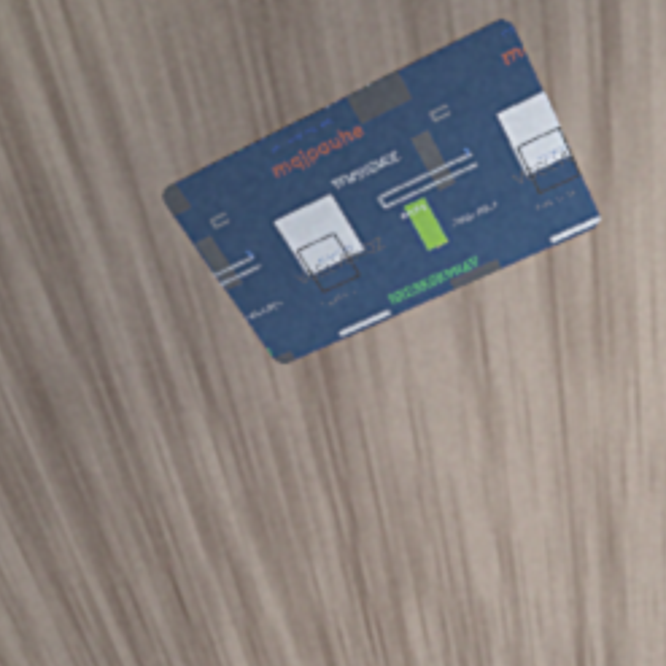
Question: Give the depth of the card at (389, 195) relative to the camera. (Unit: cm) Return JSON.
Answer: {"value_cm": 21.1}

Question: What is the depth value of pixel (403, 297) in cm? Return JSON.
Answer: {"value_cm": 22.6}

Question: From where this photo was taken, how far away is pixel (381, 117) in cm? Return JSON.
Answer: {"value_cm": 20.1}

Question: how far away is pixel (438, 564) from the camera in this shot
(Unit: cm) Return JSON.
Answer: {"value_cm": 27.5}

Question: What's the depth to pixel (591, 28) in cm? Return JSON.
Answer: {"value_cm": 18.9}

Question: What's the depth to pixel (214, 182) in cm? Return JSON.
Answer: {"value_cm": 21.1}

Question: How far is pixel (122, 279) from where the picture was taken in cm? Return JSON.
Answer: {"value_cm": 22.6}

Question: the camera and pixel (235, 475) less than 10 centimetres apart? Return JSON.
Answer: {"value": false}

